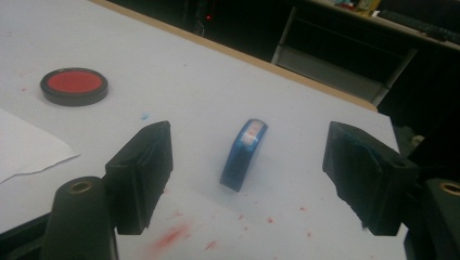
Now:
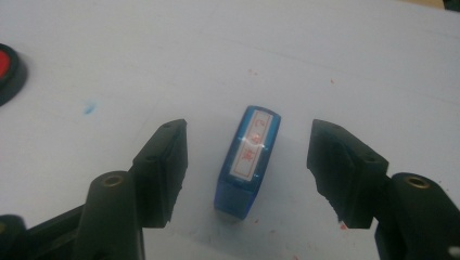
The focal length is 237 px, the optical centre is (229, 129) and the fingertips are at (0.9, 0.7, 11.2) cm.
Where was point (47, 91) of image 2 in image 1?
[118, 103]
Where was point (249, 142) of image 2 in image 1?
[247, 134]
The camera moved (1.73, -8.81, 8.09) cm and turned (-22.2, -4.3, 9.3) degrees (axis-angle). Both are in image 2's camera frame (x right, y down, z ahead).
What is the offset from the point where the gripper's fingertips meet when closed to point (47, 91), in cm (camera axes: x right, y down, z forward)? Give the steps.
In image 1: (118, 103)
Lens distortion: small
With the camera's turn undone = (118, 103) rotated by (22.2, 4.3, -9.3) degrees = (118, 23)
Disparity in x = 118 - 47 = 71 px
Pixels from centre = 118 - 229 = -111 px
Depth = (focal length * move right - pixels from centre * move ahead) / disparity = (237 * 1.73 - (-111) * 8.09) / 71 = (410.01 - (-897.99)) / 71 = 1308 / 71 = 18.4 cm
Right of the camera ~ -14.3 cm
Down from the camera ~ -3.0 cm
From the fingertips = (right, down, depth) - fingertips = (-14.3, -3.0, 18.4) - (0.9, 0.7, 11.2) = (-15.2, -3.7, 7.2) cm
Is that point where the fingertips would close? no
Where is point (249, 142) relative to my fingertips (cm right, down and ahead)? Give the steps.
In image 1: (247, 134)
Lens distortion: small
With the camera's turn undone = (247, 134) rotated by (22.2, 4.3, -9.3) degrees = (260, 33)
Disparity in y = 33 - 142 = -109 px
Pixels from centre = 33 - 129 = -96 px
Depth = (focal length * move down - pixels from centre * move ahead) / disparity = (237 * (-8.81) - (-96) * 8.09) / (-109) = (-2087.97 - (-776.64)) / (-109) = -1311.33 / (-109) = 12.0 cm
Right of the camera = (x - centre x) * depth / focal length = (249 - 229) * 12.0 / 237 = 1.0 cm
Down from the camera = (y - centre y) * depth / focal length = (142 - 129) * 12.0 / 237 = 0.7 cm
From the fingertips = (right, down, depth) - fingertips = (1.0, 0.7, 12.0) - (0.9, 0.7, 11.2) = (0.1, 0.0, 0.8) cm
Is that point where the fingertips would close? maybe
